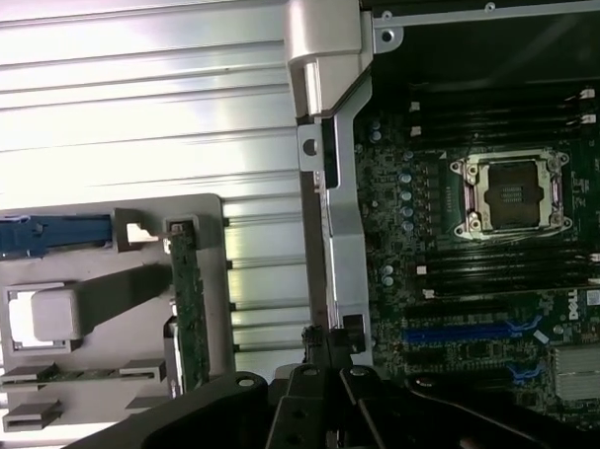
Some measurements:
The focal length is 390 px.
<question>Could you estimate how far the spot at (x=385, y=56) is from the camera?</question>
<answer>19.6 cm</answer>
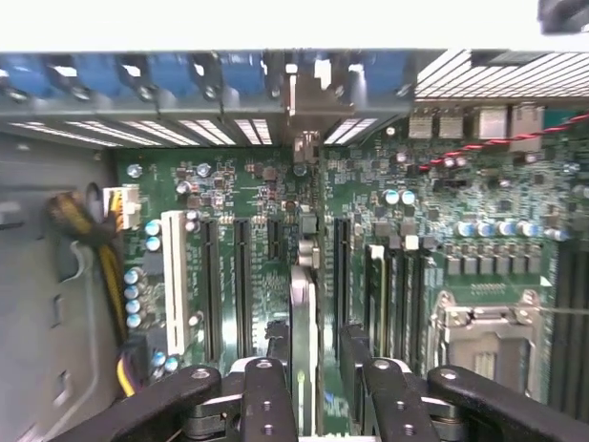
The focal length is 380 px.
<question>Could you estimate how far the spot at (x=11, y=258) is from the camera?</question>
<answer>14.7 cm</answer>
